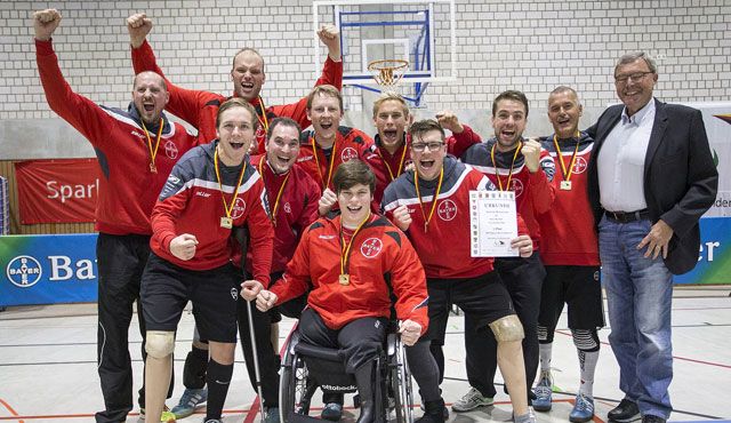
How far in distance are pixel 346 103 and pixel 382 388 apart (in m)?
7.28

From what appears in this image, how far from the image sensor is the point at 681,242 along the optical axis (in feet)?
9.12

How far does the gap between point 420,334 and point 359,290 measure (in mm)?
362

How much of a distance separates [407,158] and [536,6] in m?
7.00

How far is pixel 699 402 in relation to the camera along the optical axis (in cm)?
346

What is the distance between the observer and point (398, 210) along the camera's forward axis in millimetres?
2797

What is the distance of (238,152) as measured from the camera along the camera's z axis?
8.98 ft

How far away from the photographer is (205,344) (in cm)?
350

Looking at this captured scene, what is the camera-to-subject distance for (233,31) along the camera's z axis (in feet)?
29.7

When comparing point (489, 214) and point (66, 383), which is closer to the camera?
point (489, 214)

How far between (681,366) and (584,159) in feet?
7.27

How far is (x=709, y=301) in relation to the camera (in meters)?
6.88

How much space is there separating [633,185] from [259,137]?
2.20 metres

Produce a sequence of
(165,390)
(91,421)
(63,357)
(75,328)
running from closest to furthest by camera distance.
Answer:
(165,390) < (91,421) < (63,357) < (75,328)

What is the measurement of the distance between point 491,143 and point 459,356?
2.25 m

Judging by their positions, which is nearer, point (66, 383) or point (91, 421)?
point (91, 421)

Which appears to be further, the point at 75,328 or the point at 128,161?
the point at 75,328

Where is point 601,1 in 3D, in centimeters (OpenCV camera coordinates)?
(393, -349, 902)

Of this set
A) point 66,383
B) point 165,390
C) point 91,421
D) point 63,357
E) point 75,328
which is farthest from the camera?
point 75,328

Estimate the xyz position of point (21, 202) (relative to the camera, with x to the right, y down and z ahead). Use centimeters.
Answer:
(-574, -14, 904)

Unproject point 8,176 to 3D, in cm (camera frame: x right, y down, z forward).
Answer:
(-591, -58, 898)

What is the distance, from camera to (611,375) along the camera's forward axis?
4090mm

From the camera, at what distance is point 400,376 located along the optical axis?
2344 mm
